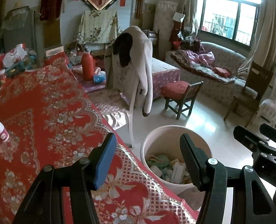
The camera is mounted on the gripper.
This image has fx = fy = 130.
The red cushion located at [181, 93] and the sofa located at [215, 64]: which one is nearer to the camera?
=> red cushion
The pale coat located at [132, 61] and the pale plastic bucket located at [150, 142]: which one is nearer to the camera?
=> pale plastic bucket
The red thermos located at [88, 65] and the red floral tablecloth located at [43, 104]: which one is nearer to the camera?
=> red floral tablecloth
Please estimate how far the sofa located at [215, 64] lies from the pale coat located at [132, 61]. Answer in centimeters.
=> 241.2
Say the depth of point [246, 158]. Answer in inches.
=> 42.9
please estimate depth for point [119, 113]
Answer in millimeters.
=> 956
